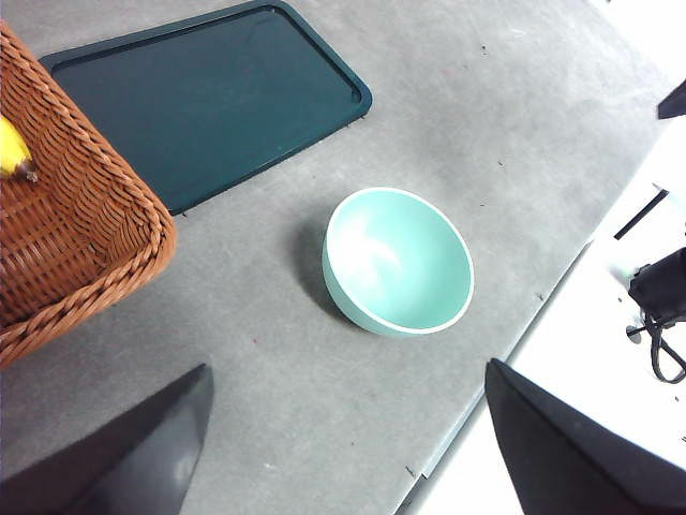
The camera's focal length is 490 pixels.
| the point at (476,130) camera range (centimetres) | 56 |
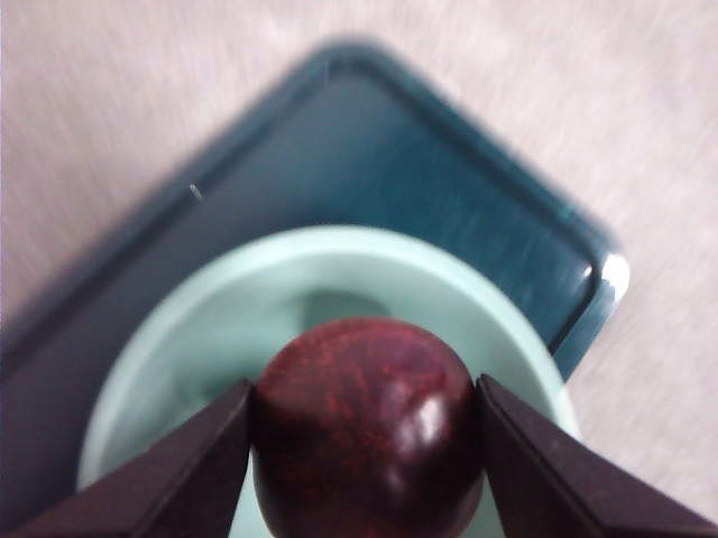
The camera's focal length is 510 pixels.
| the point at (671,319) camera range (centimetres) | 22 |
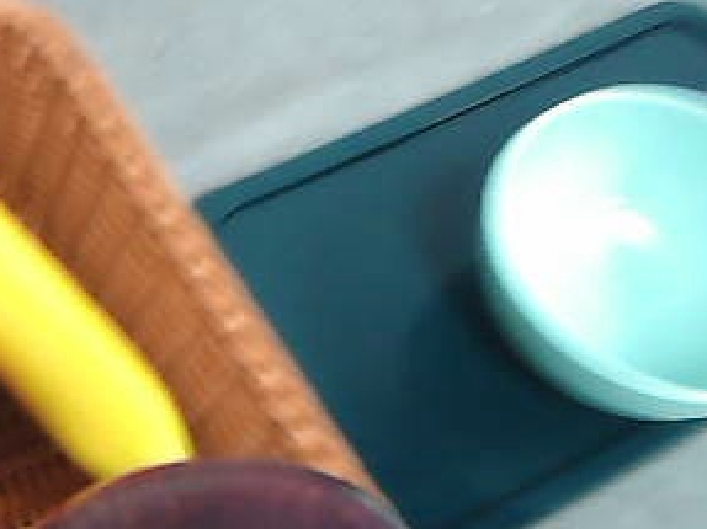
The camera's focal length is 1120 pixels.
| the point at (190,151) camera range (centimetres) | 44 |
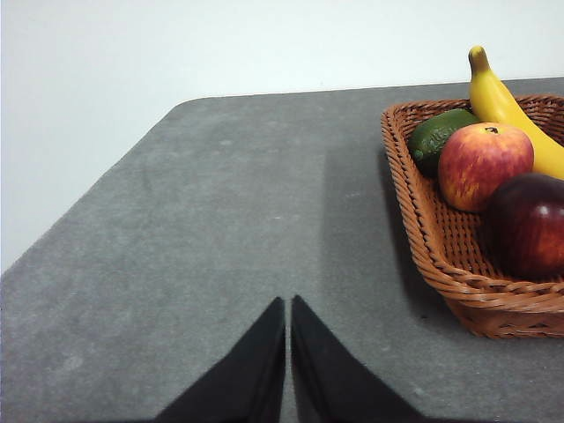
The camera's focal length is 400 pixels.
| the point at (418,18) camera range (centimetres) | 64 |
